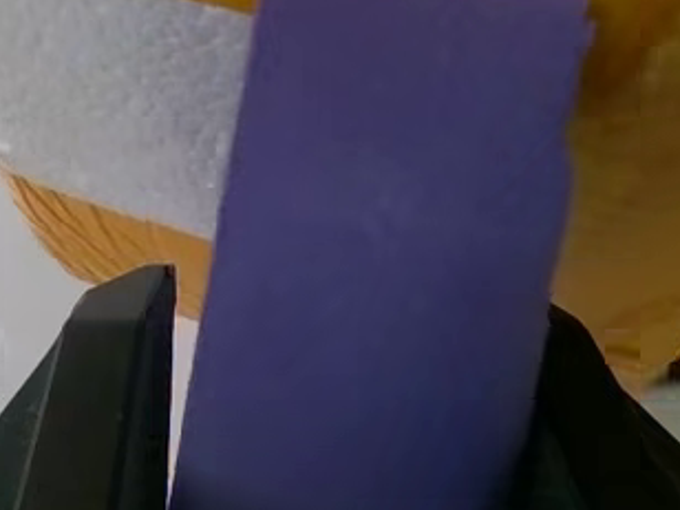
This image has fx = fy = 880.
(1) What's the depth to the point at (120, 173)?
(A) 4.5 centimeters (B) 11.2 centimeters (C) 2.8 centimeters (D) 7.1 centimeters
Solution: B
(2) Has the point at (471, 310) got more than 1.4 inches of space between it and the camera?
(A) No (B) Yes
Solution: B
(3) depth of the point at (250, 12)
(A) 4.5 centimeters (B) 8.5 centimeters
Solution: B
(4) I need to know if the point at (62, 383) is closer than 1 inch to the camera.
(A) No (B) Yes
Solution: A
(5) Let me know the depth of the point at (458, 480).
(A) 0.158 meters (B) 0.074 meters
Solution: B
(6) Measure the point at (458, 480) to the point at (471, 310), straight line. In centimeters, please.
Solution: 1.4 centimeters
